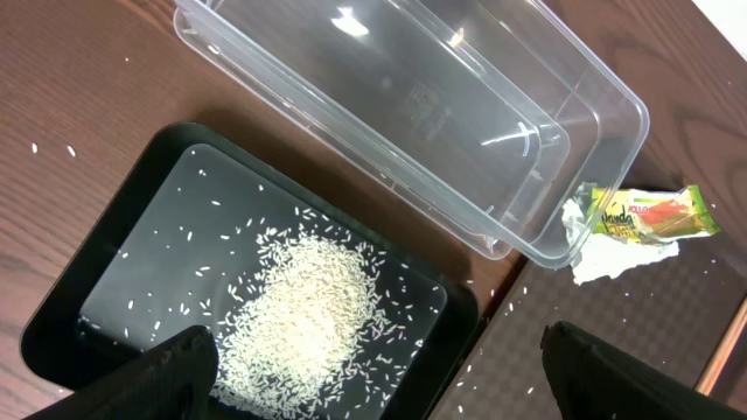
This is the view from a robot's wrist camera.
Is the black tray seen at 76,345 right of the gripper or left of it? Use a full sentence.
Compared with the jaws, the black tray seen at 76,345 is off to the left.
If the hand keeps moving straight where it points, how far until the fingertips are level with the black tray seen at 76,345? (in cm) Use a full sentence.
In the pointing direction, the distance still to close between the jaws and the black tray seen at 76,345 is 12.4 cm.
